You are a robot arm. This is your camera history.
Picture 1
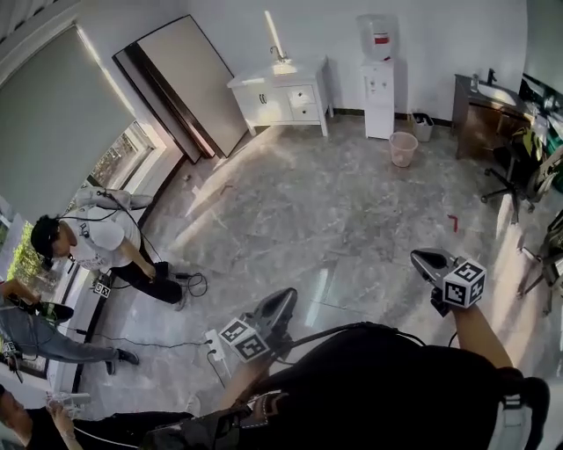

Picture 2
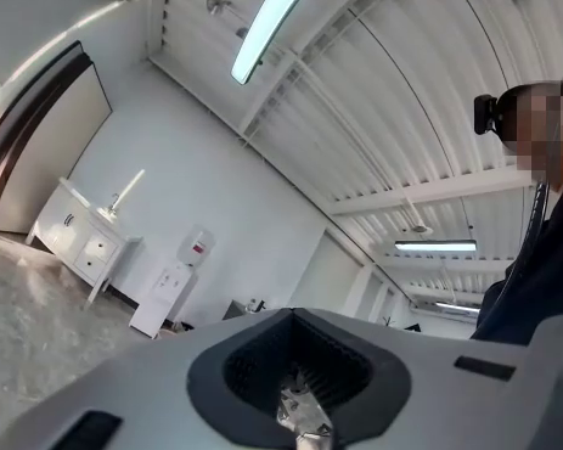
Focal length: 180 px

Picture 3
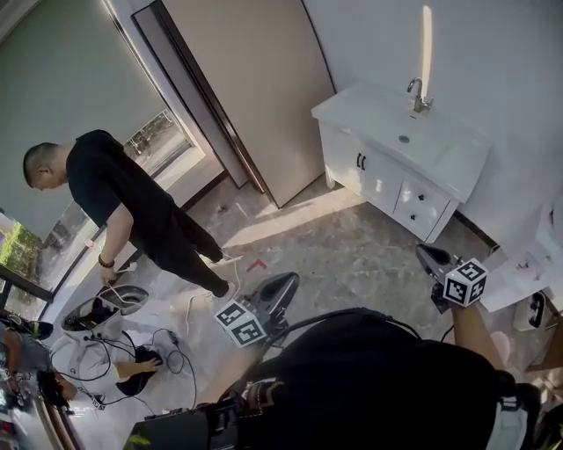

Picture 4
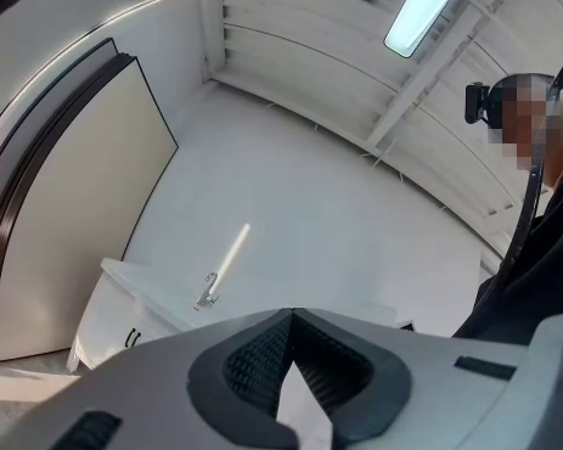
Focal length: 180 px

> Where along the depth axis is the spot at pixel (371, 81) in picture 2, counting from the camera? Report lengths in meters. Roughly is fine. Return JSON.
{"value_m": 1.3}
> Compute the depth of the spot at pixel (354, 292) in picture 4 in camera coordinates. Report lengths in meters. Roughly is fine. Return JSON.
{"value_m": 1.5}
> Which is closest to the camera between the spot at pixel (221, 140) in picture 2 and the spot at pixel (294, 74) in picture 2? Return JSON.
{"value": "spot at pixel (294, 74) in picture 2"}
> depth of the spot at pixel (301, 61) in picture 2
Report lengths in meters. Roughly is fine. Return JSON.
{"value_m": 1.3}
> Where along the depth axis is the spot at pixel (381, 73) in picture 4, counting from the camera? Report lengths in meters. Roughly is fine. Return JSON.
{"value_m": 1.2}
